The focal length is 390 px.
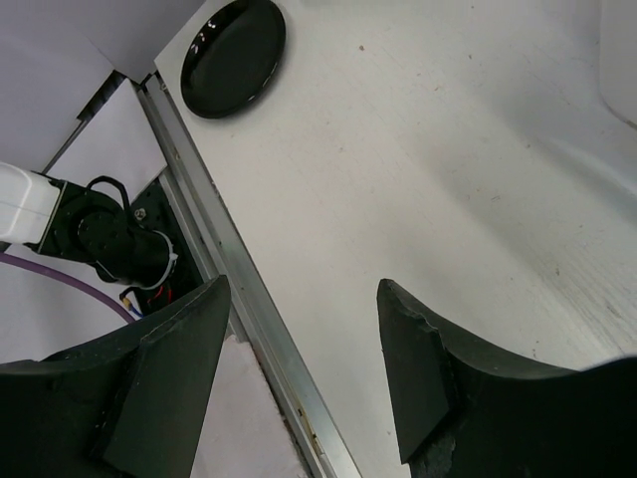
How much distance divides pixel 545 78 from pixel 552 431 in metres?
0.32

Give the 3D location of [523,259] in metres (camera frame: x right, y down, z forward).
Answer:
(0.144, 0.010, 0.273)

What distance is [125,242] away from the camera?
0.36 meters

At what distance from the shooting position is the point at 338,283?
33.7 centimetres

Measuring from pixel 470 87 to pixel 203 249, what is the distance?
30.5 centimetres

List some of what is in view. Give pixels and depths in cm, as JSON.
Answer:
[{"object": "metal rail", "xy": [250, 300], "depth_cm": 38.3}, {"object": "black plate", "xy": [233, 56], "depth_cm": 45.2}, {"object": "bin", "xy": [622, 50], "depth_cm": 19.8}]

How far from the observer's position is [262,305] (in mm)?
374

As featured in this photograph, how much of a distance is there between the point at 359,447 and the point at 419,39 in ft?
1.15

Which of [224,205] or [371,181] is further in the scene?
[224,205]

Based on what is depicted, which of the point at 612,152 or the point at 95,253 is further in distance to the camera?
the point at 95,253

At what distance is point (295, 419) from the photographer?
33.2 cm

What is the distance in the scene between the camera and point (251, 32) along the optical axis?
445mm

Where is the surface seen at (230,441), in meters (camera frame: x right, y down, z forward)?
(-0.081, 0.180, 0.354)

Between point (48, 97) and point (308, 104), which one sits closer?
point (308, 104)

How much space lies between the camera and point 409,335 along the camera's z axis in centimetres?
10.0

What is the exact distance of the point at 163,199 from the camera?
46.3cm

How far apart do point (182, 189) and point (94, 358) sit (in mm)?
422

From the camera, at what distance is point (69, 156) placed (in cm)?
59.7
